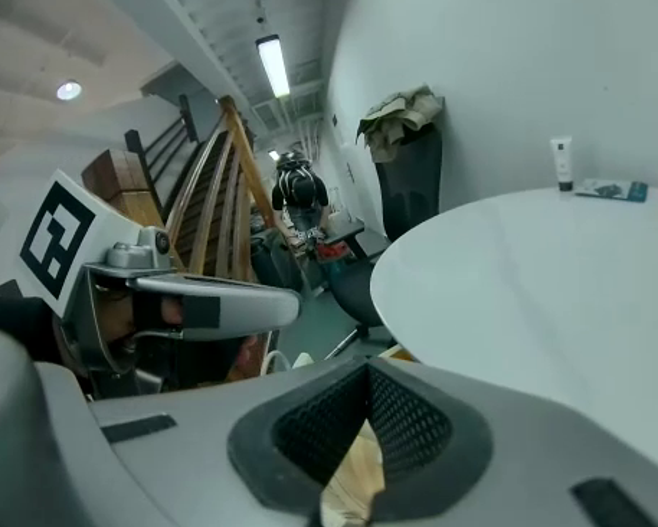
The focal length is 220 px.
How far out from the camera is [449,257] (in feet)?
0.941

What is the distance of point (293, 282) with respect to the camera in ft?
7.143

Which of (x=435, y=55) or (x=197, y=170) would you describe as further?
(x=197, y=170)

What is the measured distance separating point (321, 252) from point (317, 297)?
44.8cm

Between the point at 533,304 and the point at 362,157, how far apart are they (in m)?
2.381

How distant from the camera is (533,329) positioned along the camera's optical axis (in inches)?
5.01

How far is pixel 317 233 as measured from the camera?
6.365 feet

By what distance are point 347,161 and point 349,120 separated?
0.851m

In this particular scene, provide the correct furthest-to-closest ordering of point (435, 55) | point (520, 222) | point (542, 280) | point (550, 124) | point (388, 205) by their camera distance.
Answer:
point (388, 205) > point (435, 55) > point (550, 124) > point (520, 222) > point (542, 280)

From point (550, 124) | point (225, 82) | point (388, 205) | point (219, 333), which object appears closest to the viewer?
point (219, 333)

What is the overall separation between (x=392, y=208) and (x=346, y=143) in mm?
1965

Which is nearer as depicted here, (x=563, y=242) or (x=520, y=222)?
(x=563, y=242)

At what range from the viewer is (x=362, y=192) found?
2901 mm

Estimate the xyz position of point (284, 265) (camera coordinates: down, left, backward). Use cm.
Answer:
(2.2, 43.1, -212.2)

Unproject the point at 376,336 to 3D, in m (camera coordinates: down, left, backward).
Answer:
(0.435, -0.272, -1.243)

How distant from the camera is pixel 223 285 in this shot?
0.125 meters

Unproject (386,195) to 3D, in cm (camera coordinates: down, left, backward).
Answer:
(-36.8, -30.2, -110.6)

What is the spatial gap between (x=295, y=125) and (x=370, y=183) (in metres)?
2.322

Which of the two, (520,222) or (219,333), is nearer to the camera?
(219,333)

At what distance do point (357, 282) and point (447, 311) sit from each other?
822 mm

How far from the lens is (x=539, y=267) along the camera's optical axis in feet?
0.585

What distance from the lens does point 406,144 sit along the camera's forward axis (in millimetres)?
817

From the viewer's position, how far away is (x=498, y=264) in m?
0.220
